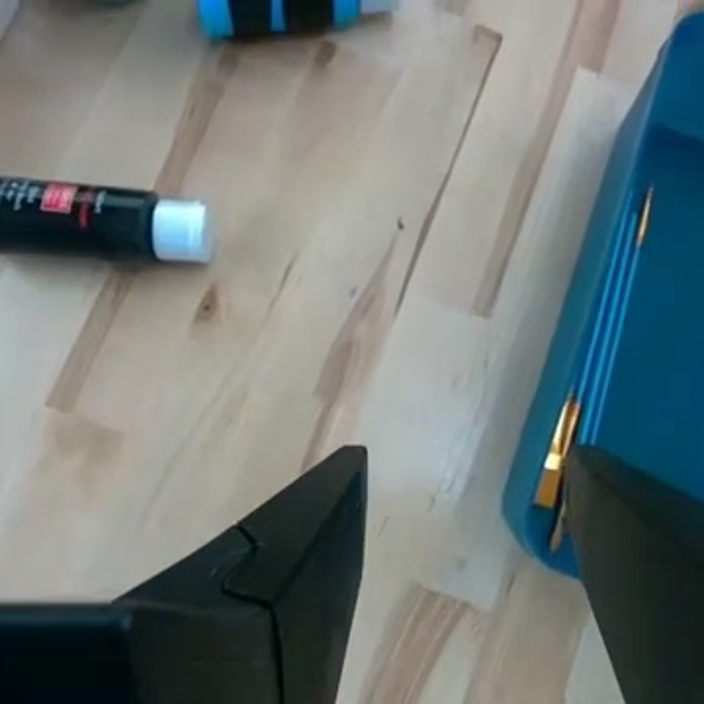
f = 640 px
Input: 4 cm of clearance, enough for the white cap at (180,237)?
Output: Yep.
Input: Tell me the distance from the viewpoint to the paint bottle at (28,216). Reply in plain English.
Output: About 26.3 cm from the camera.
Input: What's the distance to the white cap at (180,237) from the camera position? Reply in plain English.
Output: Somewhere near 27.4 cm.
